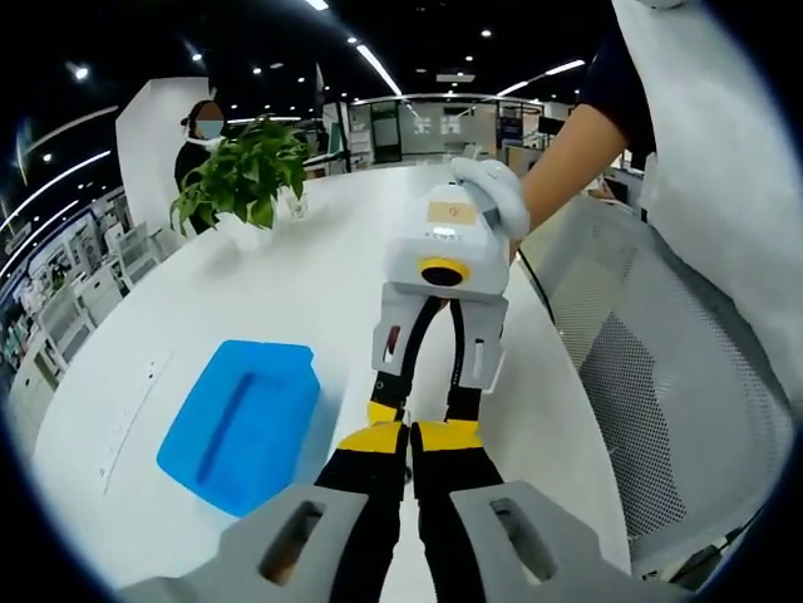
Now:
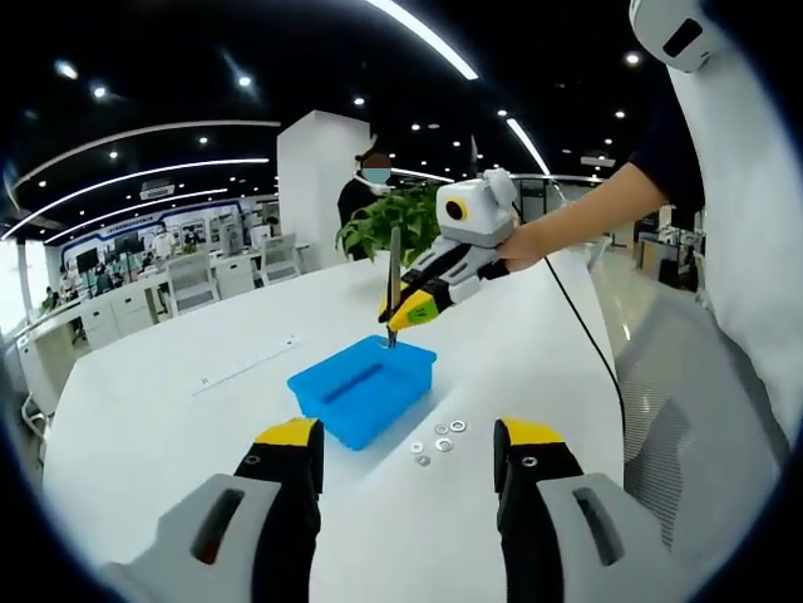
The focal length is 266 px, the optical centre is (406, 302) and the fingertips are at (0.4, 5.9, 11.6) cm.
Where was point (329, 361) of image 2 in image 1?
[193, 394]
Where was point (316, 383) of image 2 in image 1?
[188, 444]
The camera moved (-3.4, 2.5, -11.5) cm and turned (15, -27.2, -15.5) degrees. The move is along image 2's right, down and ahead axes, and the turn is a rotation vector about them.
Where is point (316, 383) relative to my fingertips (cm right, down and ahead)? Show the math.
Match in image 1: (188, 444)
Lens distortion: too large to triangulate
Estimated depth ≈ 33.0 cm
Right of the camera ≈ -12.1 cm
Down from the camera ≈ 10.9 cm
From the fingertips = (right, down, depth) - fingertips = (-12.1, 10.9, 33.0) - (0.4, 5.9, 11.6) = (-12.5, 5.0, 21.4) cm
Between the fingers? no
